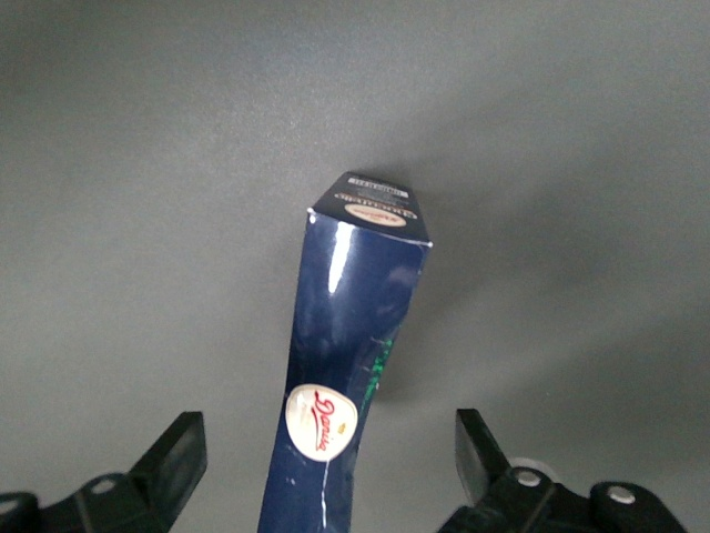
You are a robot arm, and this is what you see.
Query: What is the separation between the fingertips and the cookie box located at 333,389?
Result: Estimated at 3.1 centimeters.
